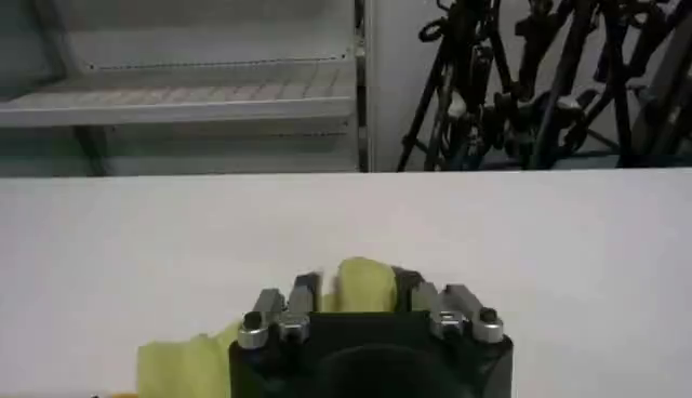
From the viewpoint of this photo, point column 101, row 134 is 1196 mm away.
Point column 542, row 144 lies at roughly 868 mm from the camera.
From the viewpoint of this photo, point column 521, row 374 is 165 mm away.
